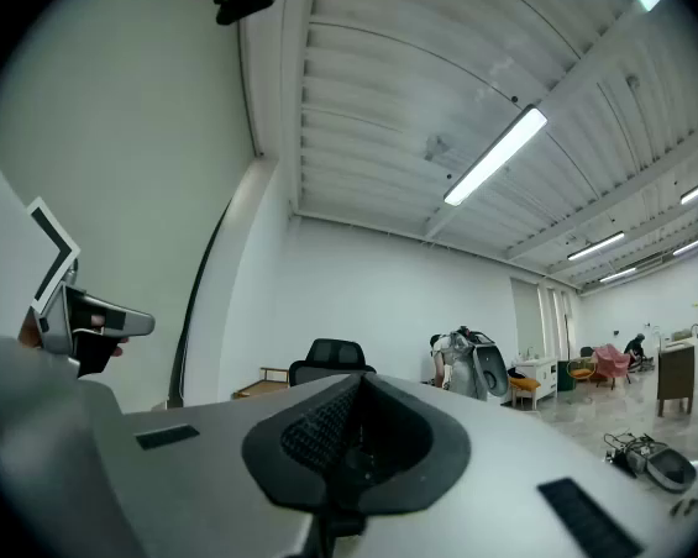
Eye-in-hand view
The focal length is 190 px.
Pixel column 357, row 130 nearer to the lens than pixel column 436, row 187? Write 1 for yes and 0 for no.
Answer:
1
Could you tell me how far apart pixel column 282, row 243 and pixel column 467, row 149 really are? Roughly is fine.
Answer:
2.3 metres
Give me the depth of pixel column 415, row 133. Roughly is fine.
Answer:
1.4 metres
